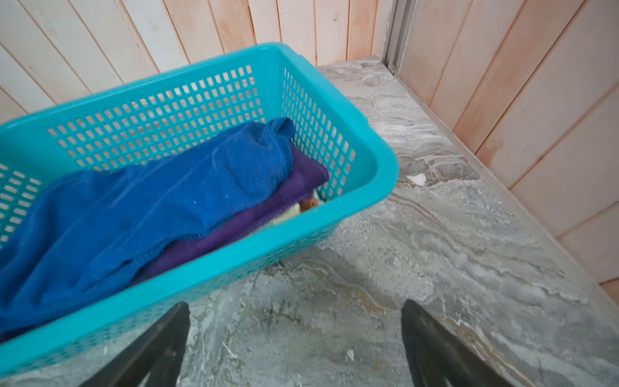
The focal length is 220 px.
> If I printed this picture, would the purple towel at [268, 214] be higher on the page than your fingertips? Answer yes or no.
Yes
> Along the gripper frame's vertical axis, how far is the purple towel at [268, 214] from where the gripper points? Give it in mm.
Down 21 mm
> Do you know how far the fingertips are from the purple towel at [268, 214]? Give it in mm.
110 mm
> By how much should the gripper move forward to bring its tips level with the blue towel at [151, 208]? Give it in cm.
10.7 cm
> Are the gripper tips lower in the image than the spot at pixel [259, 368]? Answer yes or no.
No
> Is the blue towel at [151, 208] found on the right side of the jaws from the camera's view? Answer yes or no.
No
